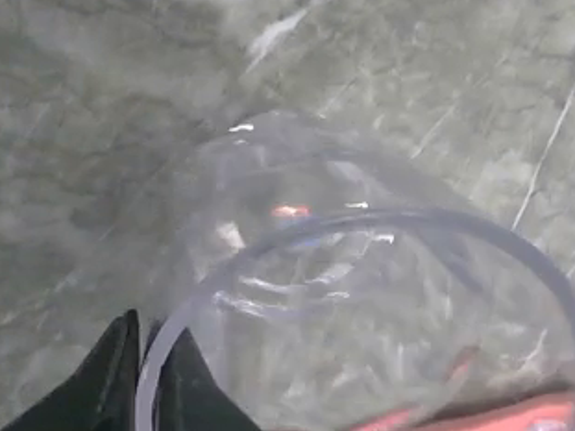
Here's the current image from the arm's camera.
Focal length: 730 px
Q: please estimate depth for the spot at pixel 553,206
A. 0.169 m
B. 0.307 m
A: B
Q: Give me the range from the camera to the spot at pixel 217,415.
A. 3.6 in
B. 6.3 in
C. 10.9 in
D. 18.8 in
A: A
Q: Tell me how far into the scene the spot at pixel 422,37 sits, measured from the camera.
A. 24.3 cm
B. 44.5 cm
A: A
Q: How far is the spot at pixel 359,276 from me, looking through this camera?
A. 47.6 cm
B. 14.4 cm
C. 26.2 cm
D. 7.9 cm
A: C
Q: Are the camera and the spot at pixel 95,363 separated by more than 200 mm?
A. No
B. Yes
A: A
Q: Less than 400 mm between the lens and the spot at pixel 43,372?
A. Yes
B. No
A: A
